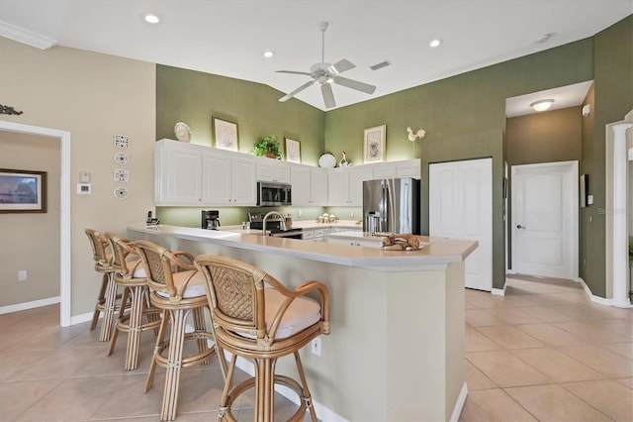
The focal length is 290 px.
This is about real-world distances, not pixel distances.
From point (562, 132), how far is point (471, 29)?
10.3 ft

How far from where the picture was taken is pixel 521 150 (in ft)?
18.6

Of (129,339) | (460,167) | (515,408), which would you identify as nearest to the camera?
(515,408)

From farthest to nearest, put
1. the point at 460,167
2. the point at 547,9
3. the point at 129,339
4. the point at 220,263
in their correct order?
the point at 460,167 > the point at 547,9 > the point at 129,339 > the point at 220,263

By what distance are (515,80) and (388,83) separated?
198 cm

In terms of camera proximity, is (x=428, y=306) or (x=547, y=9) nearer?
(x=428, y=306)

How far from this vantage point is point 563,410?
1.88m

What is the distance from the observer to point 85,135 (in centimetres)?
340

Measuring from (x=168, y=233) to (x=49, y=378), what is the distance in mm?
1358

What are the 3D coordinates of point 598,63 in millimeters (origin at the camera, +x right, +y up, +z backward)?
(3821, 1987, -3936)

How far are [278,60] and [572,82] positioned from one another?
4.22 metres

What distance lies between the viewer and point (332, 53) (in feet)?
13.0

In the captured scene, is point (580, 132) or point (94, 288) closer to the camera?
point (94, 288)

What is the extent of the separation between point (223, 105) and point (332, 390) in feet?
14.9

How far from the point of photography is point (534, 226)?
5664 mm

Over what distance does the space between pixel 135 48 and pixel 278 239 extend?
318cm

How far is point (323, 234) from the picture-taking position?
5.71 m

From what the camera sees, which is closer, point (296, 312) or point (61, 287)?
point (296, 312)

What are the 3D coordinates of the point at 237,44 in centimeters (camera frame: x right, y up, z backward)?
(-98, 207, -362)

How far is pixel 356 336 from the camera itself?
5.31 feet

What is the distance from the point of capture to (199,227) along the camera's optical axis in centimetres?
450

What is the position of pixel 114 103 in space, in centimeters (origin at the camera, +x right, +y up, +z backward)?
(-252, 134, -362)

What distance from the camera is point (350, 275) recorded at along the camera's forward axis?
5.36 feet
